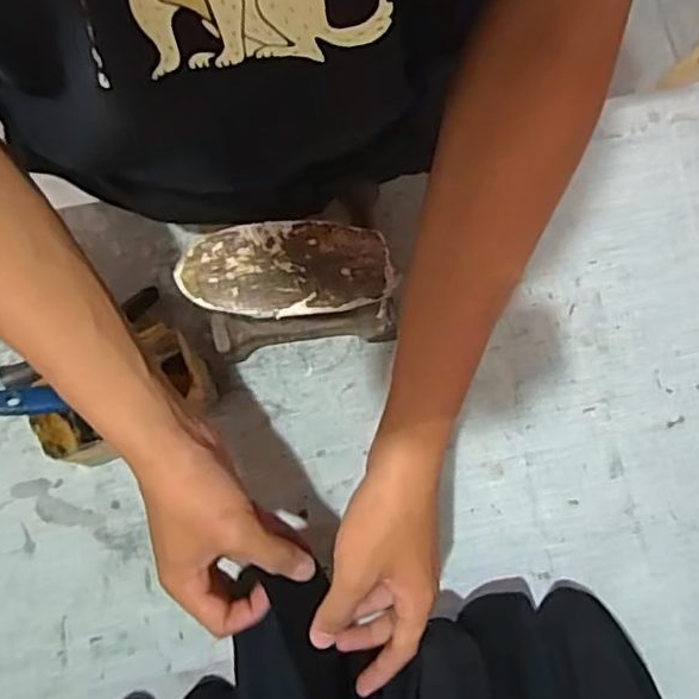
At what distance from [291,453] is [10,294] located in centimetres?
27.7

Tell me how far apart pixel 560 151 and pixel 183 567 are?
1.054ft

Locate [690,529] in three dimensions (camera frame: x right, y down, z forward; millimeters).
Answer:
(285, 150, 533)

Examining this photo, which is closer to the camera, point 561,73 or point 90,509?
point 561,73

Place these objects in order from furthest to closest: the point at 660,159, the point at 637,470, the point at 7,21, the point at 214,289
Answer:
the point at 660,159 → the point at 637,470 → the point at 214,289 → the point at 7,21

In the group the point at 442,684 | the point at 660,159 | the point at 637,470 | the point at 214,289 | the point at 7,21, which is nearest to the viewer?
the point at 7,21

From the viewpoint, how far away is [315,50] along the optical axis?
307 millimetres

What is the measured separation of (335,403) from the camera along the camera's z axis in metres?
0.60

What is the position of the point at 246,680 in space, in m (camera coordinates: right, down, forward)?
(-0.069, 0.232, 0.485)

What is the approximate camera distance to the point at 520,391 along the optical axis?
22.85 inches

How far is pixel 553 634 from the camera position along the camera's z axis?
19.84 inches

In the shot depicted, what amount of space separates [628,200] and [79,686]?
62.0 centimetres

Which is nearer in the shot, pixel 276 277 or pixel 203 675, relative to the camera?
pixel 276 277

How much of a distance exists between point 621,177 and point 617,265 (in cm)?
8.7

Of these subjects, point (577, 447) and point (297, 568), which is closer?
point (297, 568)

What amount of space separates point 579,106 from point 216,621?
14.46 inches

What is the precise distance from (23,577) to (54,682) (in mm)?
87

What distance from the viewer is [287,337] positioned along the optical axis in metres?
0.59

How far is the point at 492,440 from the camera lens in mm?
574

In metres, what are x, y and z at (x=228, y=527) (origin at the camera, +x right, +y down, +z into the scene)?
(-0.067, 0.104, 0.407)

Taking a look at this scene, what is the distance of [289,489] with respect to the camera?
0.59m

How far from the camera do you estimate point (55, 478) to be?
0.61m

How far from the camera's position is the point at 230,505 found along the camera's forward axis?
0.41m
